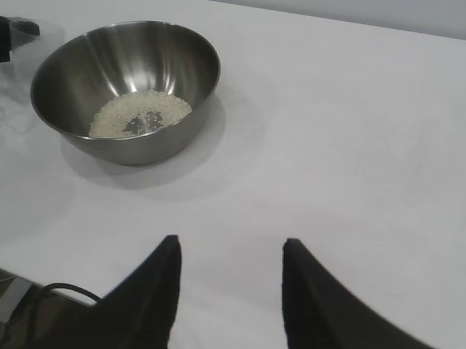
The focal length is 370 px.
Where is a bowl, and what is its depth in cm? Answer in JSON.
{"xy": [113, 61], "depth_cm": 37.5}
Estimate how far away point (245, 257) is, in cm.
27.4
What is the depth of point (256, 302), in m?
0.254
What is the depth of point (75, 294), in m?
0.256
